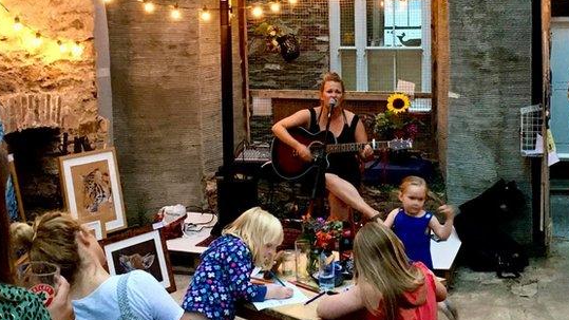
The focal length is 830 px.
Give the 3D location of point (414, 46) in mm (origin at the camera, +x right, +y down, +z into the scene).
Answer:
(1540, -1340, 9703)

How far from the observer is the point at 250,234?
4.13 metres

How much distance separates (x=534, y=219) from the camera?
7.36 m

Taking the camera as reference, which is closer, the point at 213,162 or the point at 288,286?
the point at 288,286

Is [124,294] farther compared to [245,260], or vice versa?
[245,260]

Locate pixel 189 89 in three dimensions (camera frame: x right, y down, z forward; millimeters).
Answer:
(-899, -674, 7926)

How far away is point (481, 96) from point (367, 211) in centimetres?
165

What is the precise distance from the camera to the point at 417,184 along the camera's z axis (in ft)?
17.4

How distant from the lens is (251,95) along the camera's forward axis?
9946 millimetres

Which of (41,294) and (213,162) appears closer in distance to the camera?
(41,294)

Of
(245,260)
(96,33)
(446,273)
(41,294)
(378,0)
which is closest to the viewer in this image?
(41,294)

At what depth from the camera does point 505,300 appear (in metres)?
6.44

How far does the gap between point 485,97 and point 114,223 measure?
340cm

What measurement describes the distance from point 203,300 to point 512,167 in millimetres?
4140

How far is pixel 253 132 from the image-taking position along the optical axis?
987 centimetres

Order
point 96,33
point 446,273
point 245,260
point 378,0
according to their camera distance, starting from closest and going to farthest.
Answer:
1. point 245,260
2. point 446,273
3. point 96,33
4. point 378,0

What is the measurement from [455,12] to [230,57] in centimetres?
221

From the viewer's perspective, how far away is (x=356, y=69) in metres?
9.98

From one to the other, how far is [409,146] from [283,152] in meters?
1.10

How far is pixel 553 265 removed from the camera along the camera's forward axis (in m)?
7.20

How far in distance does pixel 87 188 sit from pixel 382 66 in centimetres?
461

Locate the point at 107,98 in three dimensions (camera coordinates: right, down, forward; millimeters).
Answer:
(-1709, -593, 8113)

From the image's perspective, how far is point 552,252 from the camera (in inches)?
296
